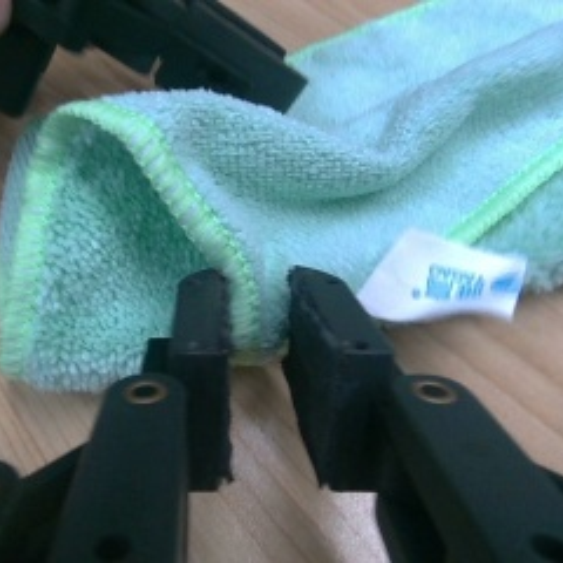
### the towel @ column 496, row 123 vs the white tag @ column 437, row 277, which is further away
the towel

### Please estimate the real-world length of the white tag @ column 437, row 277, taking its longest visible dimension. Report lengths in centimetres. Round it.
3 cm

